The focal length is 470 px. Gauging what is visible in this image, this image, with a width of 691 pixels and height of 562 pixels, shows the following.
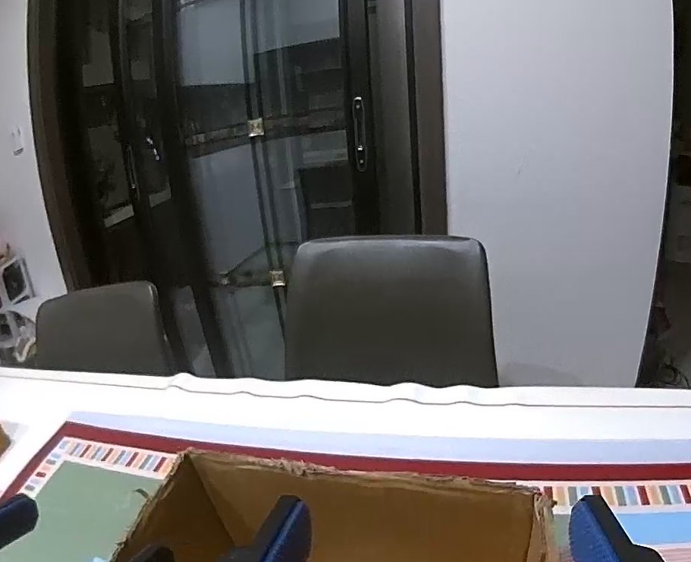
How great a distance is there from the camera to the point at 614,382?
1249 mm

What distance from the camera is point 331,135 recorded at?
1365 millimetres

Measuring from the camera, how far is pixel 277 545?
9.1 cm

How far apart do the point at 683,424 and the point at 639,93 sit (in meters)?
0.907

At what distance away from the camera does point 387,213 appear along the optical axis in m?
1.401

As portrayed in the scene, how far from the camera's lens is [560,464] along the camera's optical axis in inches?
16.20

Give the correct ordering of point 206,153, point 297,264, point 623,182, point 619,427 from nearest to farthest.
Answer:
point 619,427 < point 297,264 < point 623,182 < point 206,153

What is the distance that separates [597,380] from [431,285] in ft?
2.676

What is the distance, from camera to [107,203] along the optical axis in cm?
194.2

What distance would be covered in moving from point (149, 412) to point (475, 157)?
3.130 feet

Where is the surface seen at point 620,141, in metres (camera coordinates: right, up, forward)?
(0.670, 0.390, 1.014)

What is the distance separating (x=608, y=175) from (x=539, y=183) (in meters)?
0.186

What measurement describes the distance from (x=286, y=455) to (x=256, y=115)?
117.9 cm

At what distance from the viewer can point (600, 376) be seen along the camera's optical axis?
125.5cm

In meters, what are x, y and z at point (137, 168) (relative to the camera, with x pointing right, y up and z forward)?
(-0.801, 0.451, 1.639)

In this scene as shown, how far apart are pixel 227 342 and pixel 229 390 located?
46.70 inches

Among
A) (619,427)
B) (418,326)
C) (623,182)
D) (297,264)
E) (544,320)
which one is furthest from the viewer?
(544,320)

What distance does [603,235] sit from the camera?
1.113m

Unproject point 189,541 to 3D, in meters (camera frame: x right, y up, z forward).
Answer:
(-0.115, -0.167, 0.271)

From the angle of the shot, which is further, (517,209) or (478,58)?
(517,209)

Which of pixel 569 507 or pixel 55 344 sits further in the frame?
pixel 55 344

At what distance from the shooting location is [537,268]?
120.6 centimetres

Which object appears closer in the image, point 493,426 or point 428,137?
point 493,426
